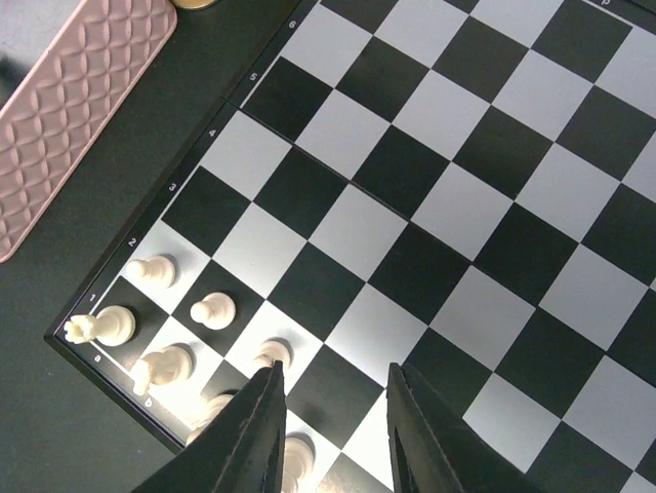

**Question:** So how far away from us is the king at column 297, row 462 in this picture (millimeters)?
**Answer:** 157

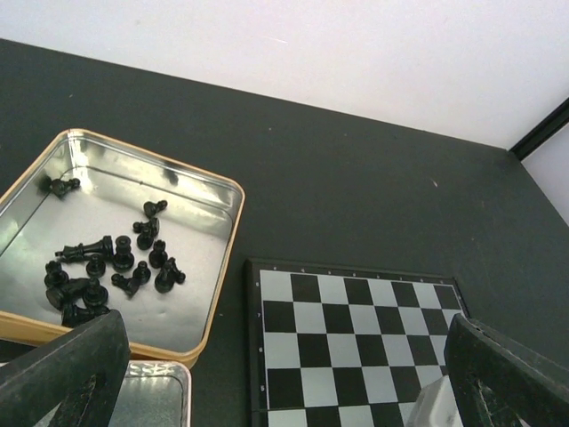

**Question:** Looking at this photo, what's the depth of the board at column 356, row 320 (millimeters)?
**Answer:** 359

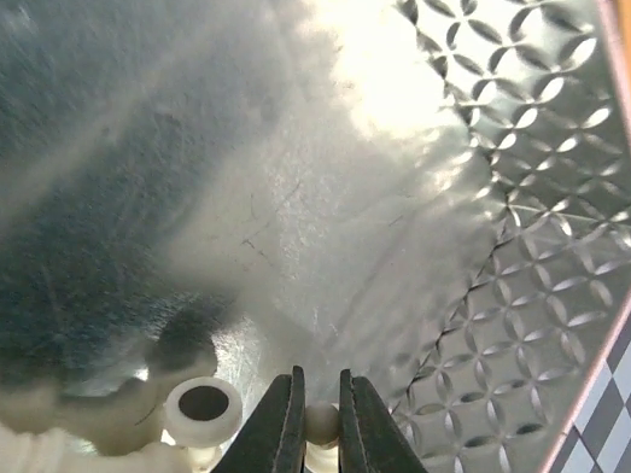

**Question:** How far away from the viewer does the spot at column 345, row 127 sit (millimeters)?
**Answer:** 114

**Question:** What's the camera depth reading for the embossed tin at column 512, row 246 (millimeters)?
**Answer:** 154

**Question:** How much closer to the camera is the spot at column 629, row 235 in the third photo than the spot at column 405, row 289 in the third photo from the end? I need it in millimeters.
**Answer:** 43

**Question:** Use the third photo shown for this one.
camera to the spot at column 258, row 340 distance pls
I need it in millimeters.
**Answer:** 112

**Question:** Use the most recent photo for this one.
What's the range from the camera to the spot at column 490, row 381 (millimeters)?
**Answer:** 132

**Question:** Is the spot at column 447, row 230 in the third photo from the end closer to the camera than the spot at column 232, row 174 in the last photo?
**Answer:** no

